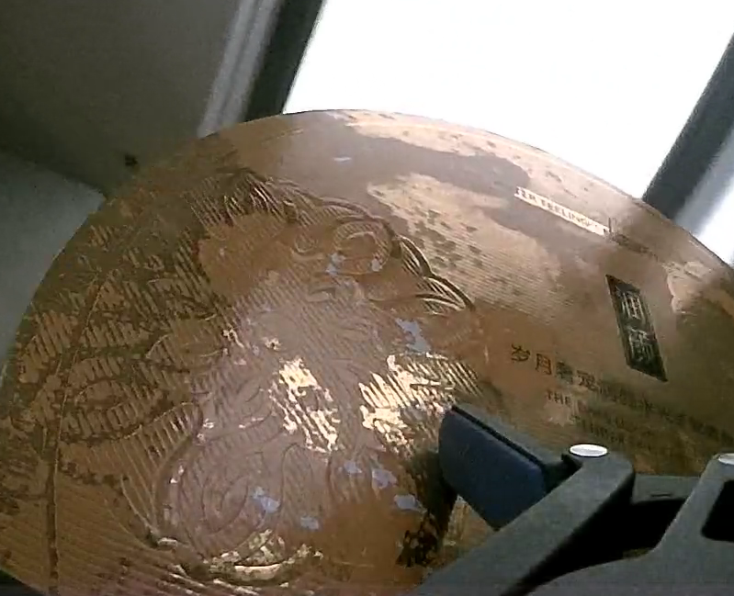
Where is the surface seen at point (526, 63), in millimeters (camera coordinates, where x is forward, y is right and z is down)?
(661, 172, -235)

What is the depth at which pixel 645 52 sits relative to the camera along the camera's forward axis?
64.1cm

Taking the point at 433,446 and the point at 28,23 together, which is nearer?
the point at 433,446

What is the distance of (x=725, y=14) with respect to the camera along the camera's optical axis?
1.988 feet

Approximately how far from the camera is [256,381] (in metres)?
0.14

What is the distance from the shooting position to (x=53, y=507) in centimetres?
10.6

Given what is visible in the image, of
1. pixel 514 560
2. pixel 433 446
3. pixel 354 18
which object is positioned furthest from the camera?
pixel 354 18

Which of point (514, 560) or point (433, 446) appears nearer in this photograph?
point (514, 560)

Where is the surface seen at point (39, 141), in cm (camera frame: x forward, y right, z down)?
(57.5, -30.5, -14.7)

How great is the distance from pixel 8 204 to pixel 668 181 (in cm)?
65.7

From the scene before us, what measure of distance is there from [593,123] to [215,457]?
0.67 meters

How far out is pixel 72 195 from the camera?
509 millimetres

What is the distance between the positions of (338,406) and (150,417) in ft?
0.14

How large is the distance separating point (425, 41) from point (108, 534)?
633mm

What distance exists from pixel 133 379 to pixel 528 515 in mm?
82

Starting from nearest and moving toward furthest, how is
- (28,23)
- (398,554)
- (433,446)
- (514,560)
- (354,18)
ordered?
(514,560)
(398,554)
(433,446)
(28,23)
(354,18)

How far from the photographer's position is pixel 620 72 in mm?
656

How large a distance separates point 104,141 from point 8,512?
540mm

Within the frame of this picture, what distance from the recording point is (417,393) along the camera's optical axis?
162 mm

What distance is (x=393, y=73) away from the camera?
0.68 m

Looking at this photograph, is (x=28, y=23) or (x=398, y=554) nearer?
(x=398, y=554)

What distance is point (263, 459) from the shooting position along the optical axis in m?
0.13

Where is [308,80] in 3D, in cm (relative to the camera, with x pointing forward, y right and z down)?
(68.2, -5.7, -22.6)
